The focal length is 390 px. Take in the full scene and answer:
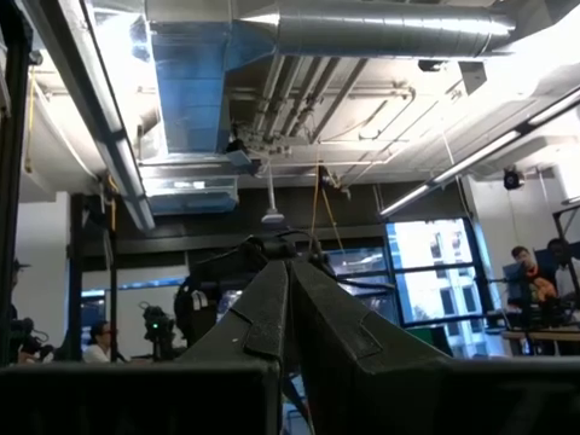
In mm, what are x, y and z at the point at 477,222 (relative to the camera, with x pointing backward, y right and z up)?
(-5087, 2310, -66)

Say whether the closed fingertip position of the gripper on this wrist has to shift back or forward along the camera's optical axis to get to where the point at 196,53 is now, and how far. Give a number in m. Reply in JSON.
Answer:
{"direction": "forward", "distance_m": 1.982}

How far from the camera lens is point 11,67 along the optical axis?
2.720 ft

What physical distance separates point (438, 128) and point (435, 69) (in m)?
1.25

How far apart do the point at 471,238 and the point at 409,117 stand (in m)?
2.24

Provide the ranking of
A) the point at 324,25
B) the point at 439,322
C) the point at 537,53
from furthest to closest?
the point at 439,322 > the point at 537,53 > the point at 324,25

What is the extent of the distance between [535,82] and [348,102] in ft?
4.32

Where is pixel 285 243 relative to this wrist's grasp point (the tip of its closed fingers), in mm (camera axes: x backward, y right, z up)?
(-533, -10, -24)

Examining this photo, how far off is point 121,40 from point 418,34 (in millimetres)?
1562

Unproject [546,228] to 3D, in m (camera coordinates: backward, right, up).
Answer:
(-5.108, 3.142, -0.140)

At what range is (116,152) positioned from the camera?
2.61 metres

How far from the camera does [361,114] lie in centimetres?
358.3

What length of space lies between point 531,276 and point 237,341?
14.691 feet

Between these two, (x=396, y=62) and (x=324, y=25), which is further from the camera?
(x=396, y=62)

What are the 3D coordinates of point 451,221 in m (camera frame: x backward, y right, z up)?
(-5.254, 2.054, -0.052)

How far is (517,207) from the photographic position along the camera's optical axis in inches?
204.11

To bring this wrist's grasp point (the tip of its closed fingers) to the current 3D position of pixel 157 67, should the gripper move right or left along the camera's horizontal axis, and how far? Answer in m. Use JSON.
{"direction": "left", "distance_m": 0.755}

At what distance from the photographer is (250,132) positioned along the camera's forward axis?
11.873ft

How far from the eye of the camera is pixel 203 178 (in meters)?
3.98

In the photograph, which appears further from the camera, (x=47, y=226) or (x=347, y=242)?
(x=347, y=242)

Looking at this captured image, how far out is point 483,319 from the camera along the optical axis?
16.096 feet

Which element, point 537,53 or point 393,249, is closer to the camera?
point 537,53

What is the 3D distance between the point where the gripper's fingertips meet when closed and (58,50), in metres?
2.02

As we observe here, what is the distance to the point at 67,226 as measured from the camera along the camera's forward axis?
400.3cm

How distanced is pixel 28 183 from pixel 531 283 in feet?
15.85

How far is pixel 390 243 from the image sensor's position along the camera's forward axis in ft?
16.55

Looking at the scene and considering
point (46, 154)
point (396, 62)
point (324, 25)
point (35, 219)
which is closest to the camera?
point (324, 25)
